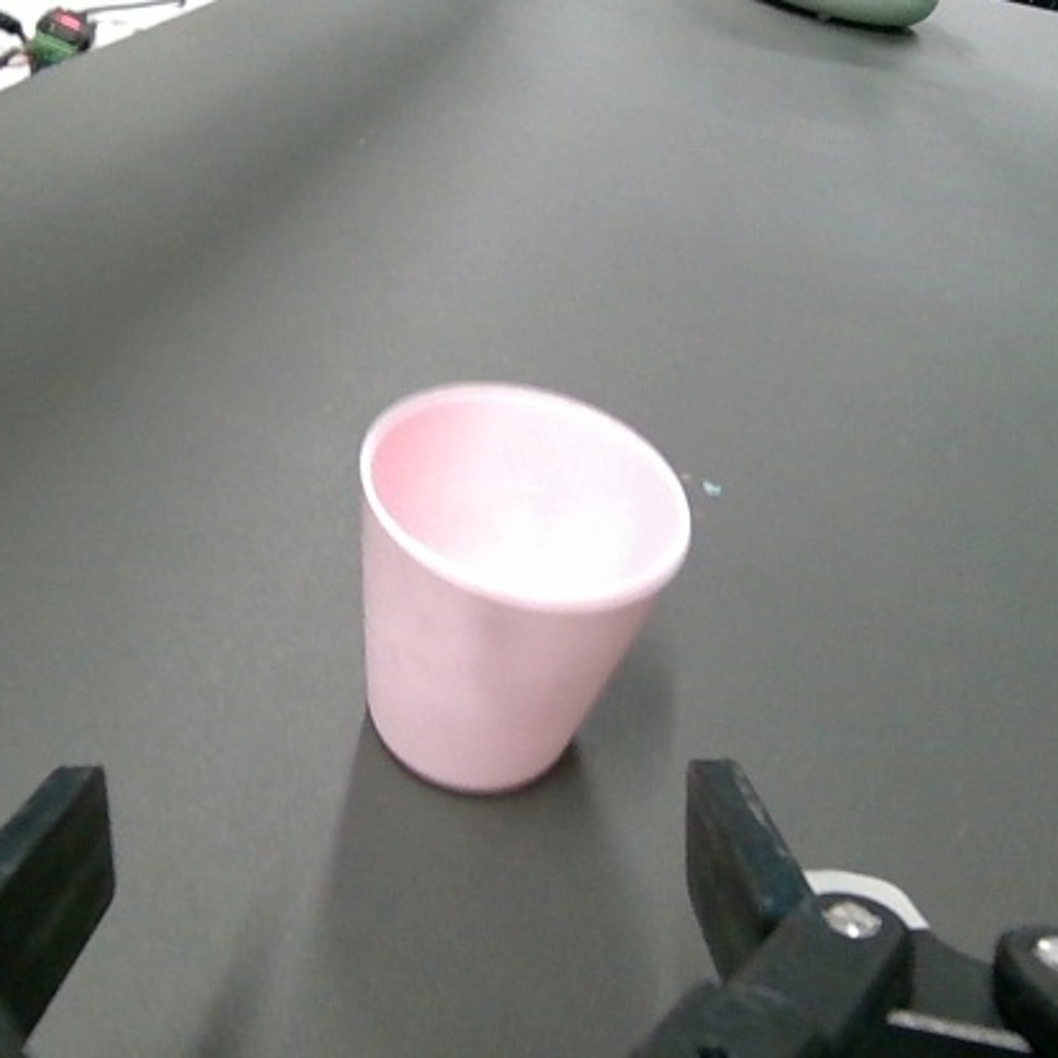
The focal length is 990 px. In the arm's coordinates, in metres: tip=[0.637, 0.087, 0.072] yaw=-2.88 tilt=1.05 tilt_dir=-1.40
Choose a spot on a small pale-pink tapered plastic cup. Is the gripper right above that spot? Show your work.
Small pale-pink tapered plastic cup: pixel (522, 520)
Spot straight below the gripper: (372, 1019)
Offset right in the image ≈ 0.029 m
Offset up in the image ≈ 0.105 m
Image right, in the arm's axes = (cos(yaw), sin(yaw)) = (cos(-2.88), sin(-2.88)) = (-0.966, -0.259)
Image up, in the arm's axes = (-sin(yaw), cos(yaw)) = (0.259, -0.966)
Move = offset right × image right + offset up × image up = 0.029 × (-0.966, -0.259) + 0.105 × (0.259, -0.966) = (-0.001, -0.109) m
New position = tip + move = (0.637, 0.087) + (-0.001, -0.109) = (0.636, -0.022) m
Length of the move = √((-0.001)² + (-0.109)²) = 0.109 m
Lined up (within 0.02 m)? 0.109 ≥ 0.02, so no
